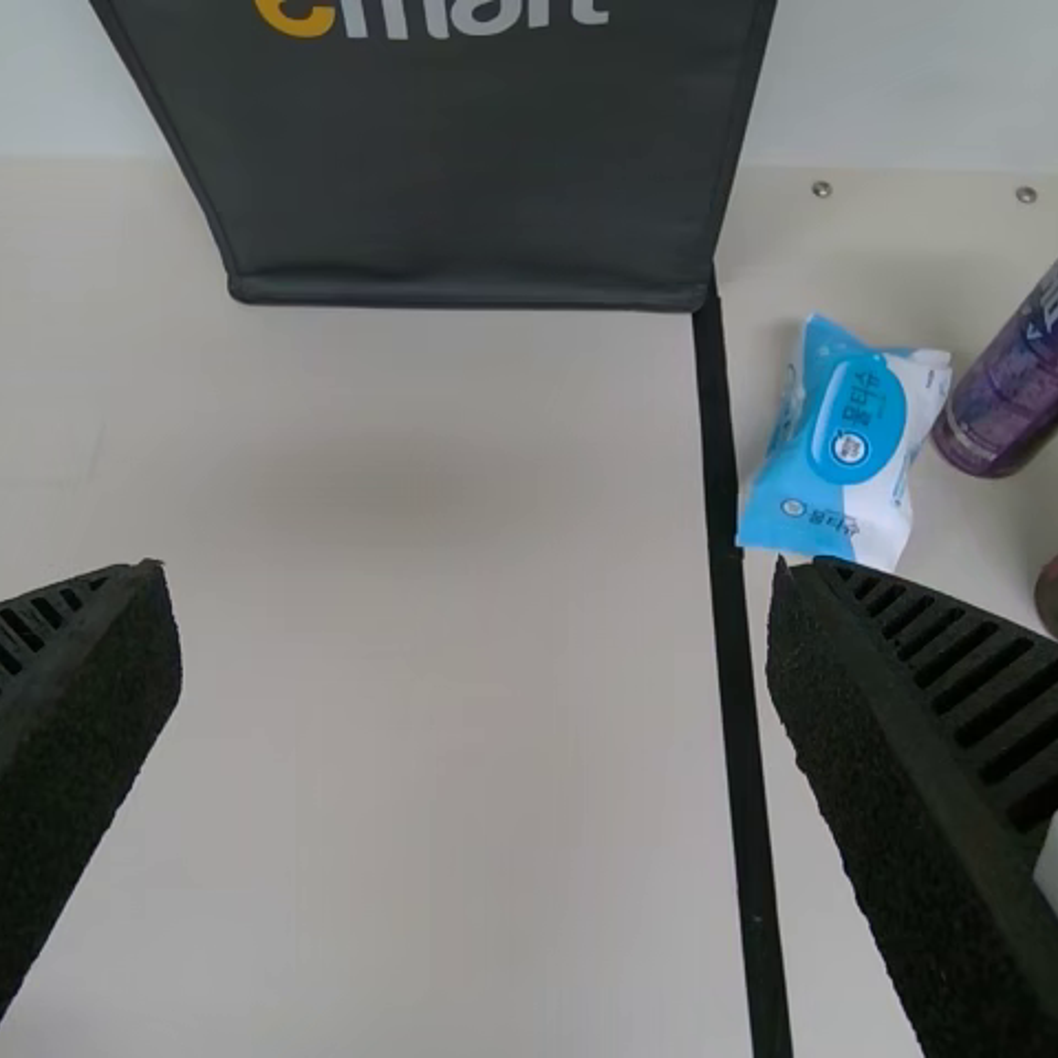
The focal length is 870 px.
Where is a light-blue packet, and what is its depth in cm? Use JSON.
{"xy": [858, 408], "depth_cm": 44.9}
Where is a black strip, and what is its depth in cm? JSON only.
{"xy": [765, 981], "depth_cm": 38.8}
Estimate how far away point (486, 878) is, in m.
0.406
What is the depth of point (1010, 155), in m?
0.598
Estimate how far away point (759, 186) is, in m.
0.599
